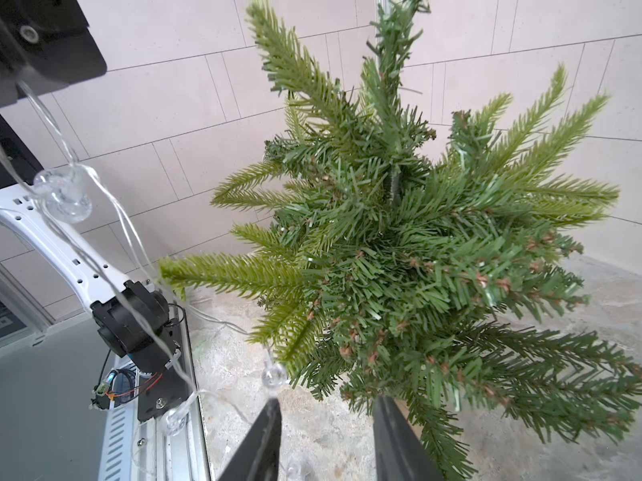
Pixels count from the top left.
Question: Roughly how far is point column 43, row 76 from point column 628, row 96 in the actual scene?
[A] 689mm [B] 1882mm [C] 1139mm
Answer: [A] 689mm

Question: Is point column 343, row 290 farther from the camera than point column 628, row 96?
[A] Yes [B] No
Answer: [B] No

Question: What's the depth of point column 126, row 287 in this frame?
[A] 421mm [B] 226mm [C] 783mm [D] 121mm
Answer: [A] 421mm

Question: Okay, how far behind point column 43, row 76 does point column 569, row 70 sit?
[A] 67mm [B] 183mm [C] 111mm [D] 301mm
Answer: [D] 301mm

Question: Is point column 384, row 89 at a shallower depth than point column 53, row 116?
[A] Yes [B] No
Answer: [A] Yes

